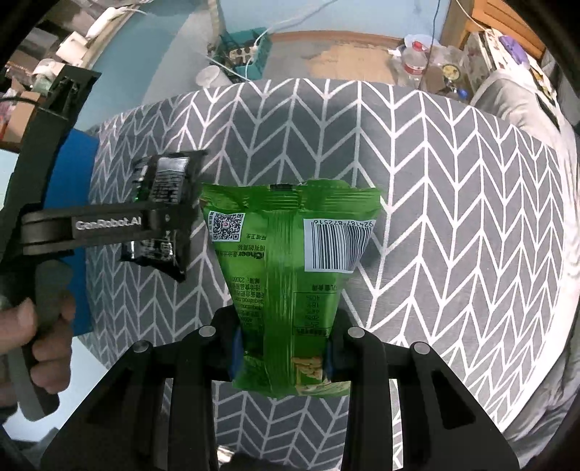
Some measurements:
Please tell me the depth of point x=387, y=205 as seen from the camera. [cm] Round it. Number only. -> 14
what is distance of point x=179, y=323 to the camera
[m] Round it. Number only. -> 0.18
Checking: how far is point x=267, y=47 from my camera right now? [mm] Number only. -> 916
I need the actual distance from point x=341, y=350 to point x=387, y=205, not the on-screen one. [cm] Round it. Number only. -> 11
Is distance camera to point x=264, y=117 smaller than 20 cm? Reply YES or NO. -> YES
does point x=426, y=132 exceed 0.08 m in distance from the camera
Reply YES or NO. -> YES
